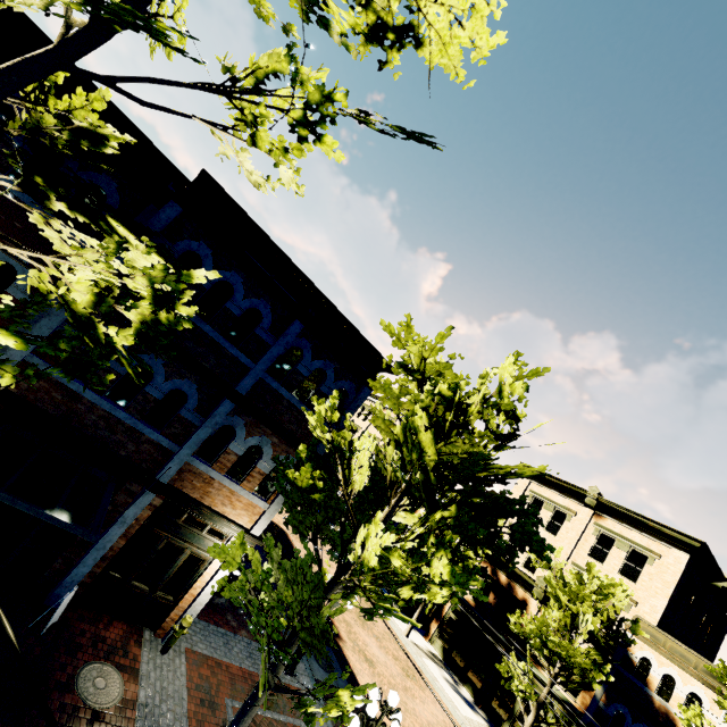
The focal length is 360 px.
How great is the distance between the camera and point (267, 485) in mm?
10609

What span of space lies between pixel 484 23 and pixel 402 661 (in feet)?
87.1

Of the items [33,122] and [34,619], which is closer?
[33,122]

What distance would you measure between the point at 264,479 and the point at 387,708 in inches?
231

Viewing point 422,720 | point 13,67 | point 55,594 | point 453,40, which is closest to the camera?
point 13,67

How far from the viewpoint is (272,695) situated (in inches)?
284

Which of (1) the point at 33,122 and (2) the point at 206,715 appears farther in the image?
(2) the point at 206,715

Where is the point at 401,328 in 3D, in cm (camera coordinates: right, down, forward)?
(70, -64, 673)

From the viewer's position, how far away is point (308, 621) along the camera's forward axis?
24.8 feet

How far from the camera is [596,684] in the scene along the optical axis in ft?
52.0

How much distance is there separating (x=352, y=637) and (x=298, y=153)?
832 inches

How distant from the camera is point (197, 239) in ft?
28.9

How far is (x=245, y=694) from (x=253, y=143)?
1350 centimetres

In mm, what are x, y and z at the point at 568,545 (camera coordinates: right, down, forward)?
(13643, 12132, 24188)

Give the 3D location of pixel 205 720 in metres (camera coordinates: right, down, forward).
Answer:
(-3.70, 8.35, 8.49)

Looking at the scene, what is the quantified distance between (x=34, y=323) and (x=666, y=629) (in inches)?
1215

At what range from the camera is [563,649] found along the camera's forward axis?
55.3ft

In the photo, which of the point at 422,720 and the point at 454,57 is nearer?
the point at 454,57

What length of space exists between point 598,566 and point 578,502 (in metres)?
4.08

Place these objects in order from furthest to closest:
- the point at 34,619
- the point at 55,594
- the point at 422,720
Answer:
1. the point at 422,720
2. the point at 55,594
3. the point at 34,619

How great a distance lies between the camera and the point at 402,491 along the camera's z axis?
7.45m

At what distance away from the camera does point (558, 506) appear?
86.1 feet

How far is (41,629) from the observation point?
766cm
